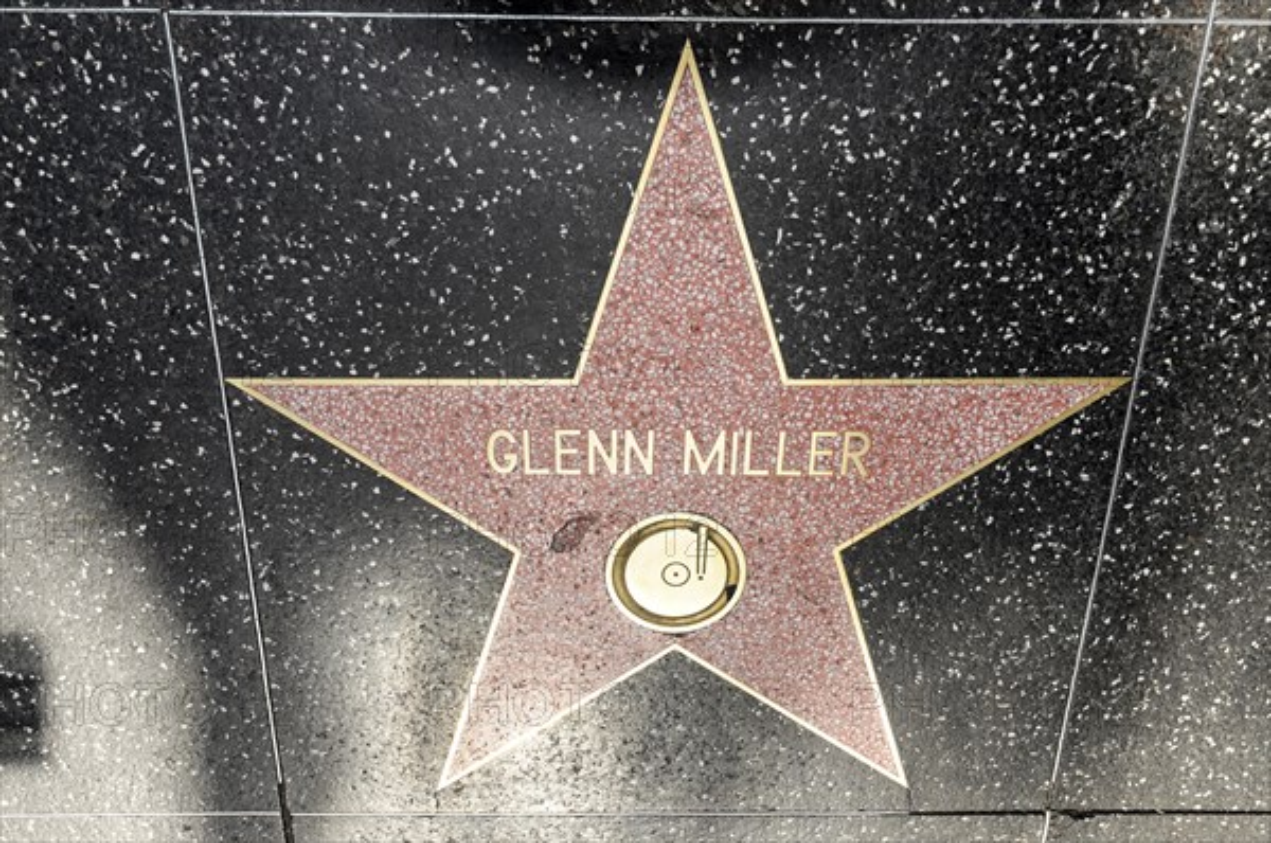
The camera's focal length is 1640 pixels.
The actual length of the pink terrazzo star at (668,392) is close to 0.90 m.
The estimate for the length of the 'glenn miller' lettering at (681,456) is 0.39 m.
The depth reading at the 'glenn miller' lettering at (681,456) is 1.68 m.
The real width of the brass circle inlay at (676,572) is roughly 0.14 m.
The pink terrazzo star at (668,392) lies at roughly 1.66 m from the camera.
